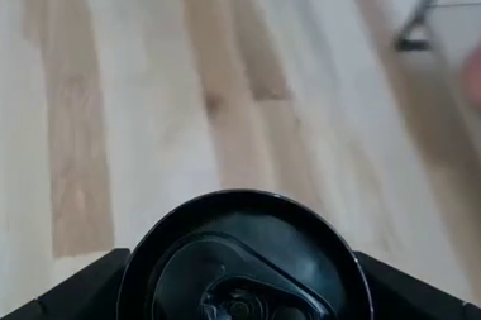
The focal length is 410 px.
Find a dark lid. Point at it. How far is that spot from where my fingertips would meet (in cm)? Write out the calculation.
Where the fingertips would meet: pixel (239, 268), depth: about 10.9 cm
Dark lid: pixel (243, 318), depth: about 8.7 cm
Forward = object depth - fingertip depth = 8.7 - 10.9 = -2.2 cm
Right of the fingertips: about -0.1 cm
Down from the fingertips: about 0.7 cm
Total distance = sqrt(forward^2 + right^2 + down^2) = sqrt((-2.2)^2 + (-0.1)^2 + 0.7^2) = 2.3 cm
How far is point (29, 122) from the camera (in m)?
0.349
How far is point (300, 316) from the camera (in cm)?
8.7
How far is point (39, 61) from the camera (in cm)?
37.3
